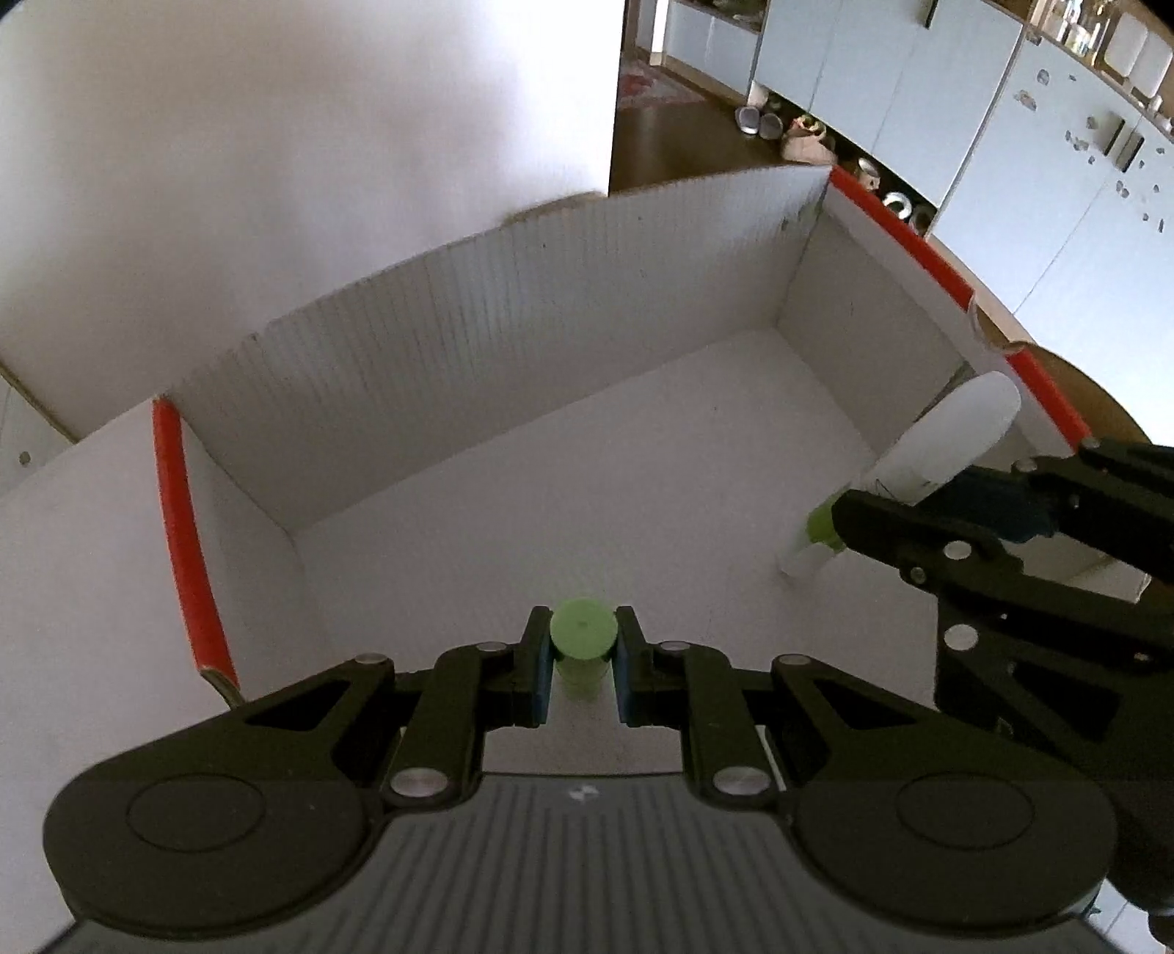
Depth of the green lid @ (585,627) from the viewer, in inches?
about 4.8 in
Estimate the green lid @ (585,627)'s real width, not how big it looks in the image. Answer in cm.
about 1.5 cm
